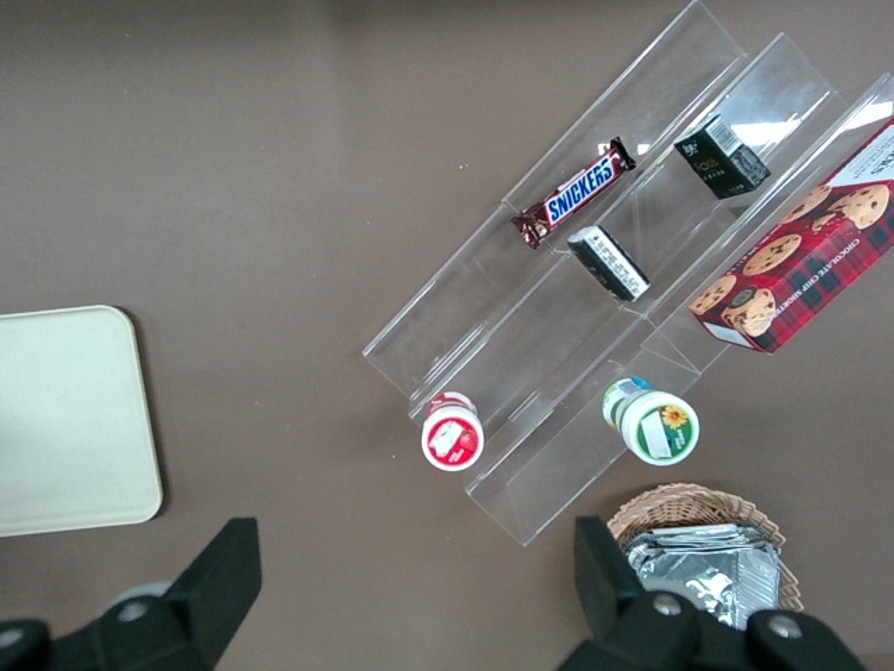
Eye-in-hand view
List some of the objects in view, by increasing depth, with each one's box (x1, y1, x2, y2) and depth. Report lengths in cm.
1. white bottle: [602, 377, 700, 466]; 37.5 cm
2. white bottle: [422, 391, 485, 471]; 42.7 cm
3. small black box: [675, 115, 770, 199]; 44.8 cm
4. chocolate bar: [513, 137, 636, 249]; 52.5 cm
5. clear plastic organizer tray: [365, 3, 891, 544]; 61.8 cm
6. wicker basket: [608, 484, 803, 612]; 62.1 cm

